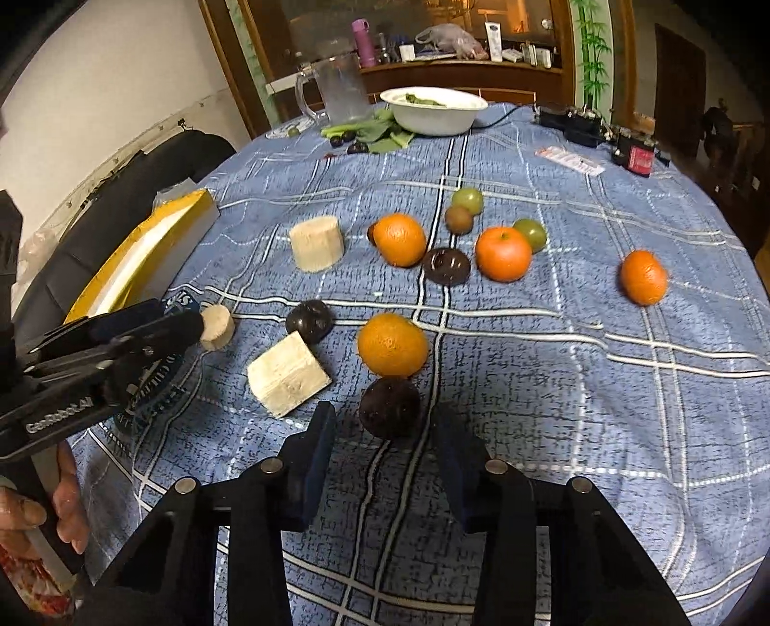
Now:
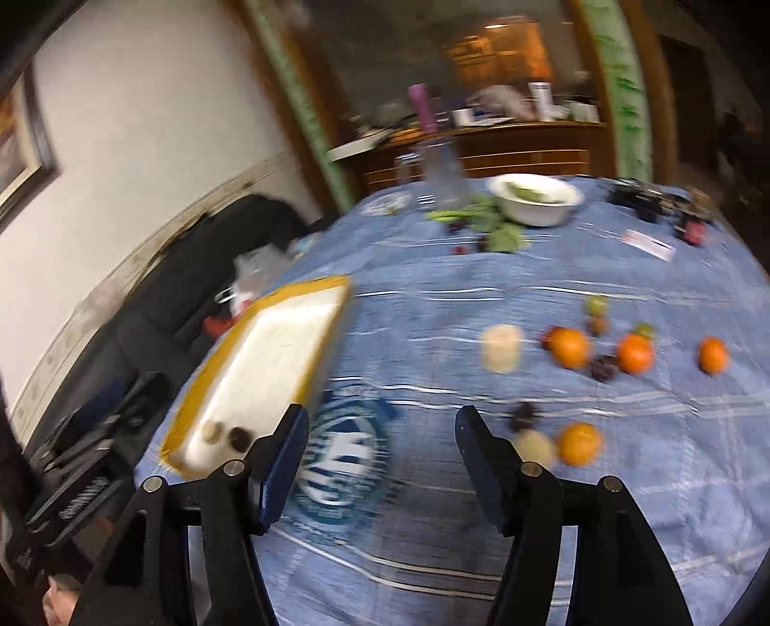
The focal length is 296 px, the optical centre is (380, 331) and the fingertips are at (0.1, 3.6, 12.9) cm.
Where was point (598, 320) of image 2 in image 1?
[462, 216]
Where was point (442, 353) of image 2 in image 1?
[260, 254]
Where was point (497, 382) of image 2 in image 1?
[302, 282]
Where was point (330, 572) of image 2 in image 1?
[120, 485]
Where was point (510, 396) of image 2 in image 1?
[309, 297]
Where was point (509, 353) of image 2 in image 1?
[316, 245]
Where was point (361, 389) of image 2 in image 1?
[182, 295]
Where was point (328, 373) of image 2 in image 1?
[168, 283]
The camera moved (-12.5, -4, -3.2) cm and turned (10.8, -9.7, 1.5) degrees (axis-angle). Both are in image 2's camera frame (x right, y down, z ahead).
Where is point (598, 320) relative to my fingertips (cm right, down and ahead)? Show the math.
In image 1: (462, 216)
Lens distortion: too large to triangulate
Depth by eye ≈ 22.9 cm
Right of the camera ≈ 21.2 cm
Down from the camera ≈ -1.1 cm
Offset = (right, down, depth) − fingertips = (21.2, -1.1, 22.9) − (0.1, 3.6, 12.9) = (21.1, -4.7, 10.0) cm
Between the fingers? no
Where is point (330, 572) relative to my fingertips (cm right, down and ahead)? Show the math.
In image 1: (120, 485)
Lens distortion: too large to triangulate
Depth by eye ≈ 16.5 cm
Right of the camera ≈ -3.7 cm
Down from the camera ≈ 18.0 cm
Offset = (right, down, depth) − fingertips = (-3.7, 18.0, 16.5) − (0.1, 3.6, 12.9) = (-3.8, 14.4, 3.6) cm
Between the fingers? no
